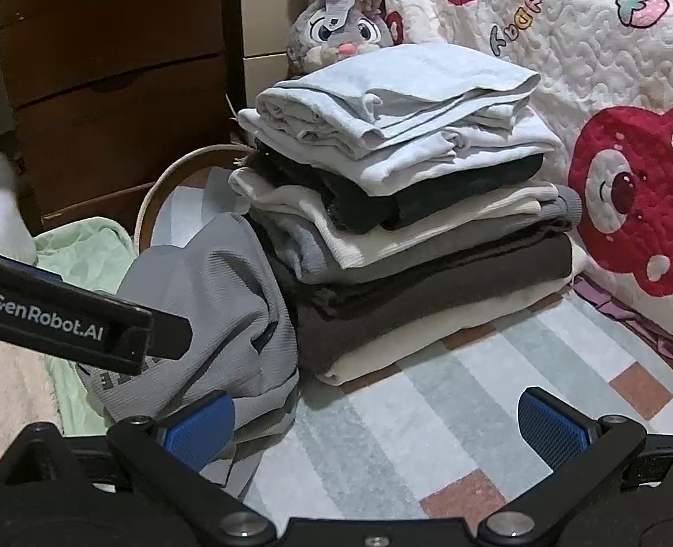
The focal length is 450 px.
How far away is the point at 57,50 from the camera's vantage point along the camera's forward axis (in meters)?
0.492

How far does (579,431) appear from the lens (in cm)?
8.9

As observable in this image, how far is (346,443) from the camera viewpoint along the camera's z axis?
1.309 feet

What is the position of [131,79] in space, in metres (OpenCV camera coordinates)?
(-0.298, -0.280, 0.565)

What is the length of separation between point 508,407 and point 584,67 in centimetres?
44.3

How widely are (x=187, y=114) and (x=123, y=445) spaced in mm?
646

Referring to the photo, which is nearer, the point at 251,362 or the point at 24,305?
the point at 24,305

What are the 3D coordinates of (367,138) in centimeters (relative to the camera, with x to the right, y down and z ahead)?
(2.1, -9.9, 32.5)

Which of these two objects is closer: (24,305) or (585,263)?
(24,305)

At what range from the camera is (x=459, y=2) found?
2.201 ft

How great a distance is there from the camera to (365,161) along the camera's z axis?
0.335 m

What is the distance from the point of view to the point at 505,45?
23.91 inches

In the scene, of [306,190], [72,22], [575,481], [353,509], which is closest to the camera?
[575,481]

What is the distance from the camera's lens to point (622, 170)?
1.554 ft

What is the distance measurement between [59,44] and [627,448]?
71.0 cm

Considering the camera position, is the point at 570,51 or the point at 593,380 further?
the point at 570,51

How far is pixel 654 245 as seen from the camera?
45.0 cm

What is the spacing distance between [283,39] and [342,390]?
0.712 metres

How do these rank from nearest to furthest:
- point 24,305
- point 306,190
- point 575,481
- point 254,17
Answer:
1. point 575,481
2. point 24,305
3. point 306,190
4. point 254,17

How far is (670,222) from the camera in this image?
424 mm

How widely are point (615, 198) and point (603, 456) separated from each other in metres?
0.537

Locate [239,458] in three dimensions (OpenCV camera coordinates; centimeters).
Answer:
(-9.0, 16.6, 38.1)

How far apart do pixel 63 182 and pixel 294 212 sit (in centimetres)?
43.4
